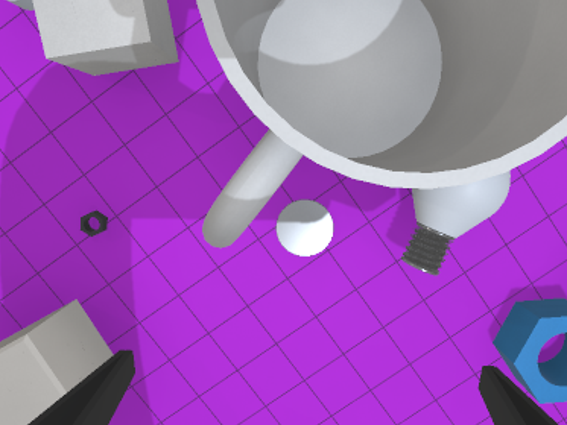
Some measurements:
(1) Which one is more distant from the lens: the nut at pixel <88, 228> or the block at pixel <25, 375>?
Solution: The nut is further away.
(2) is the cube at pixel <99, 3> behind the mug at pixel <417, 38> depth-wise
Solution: Nope
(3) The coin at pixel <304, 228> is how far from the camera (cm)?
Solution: Somewhere near 19.3 cm.
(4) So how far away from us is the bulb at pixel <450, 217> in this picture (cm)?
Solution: Depth: 16.2 cm.
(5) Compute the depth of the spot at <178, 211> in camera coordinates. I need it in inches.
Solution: 7.7 in or so.
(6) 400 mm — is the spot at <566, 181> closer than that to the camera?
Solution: Yep
